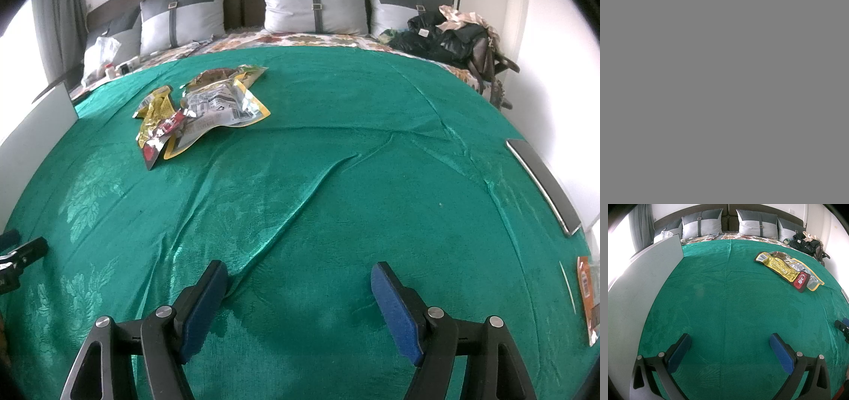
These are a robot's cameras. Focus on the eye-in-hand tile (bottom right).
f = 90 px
How far off is the green cloth at 725,294 from whoever took this picture? about 0.154 meters
Which one's further back, the surface at 750,282 or the surface at 689,362? the surface at 750,282
Tell me the distance from the camera to the surface at 725,292. about 0.157 meters
Find out if the surface at 779,260 is farther than 0.1 meters from the camera yep
How far does the surface at 680,345 lie from the point of view of this shot? about 0.080 meters
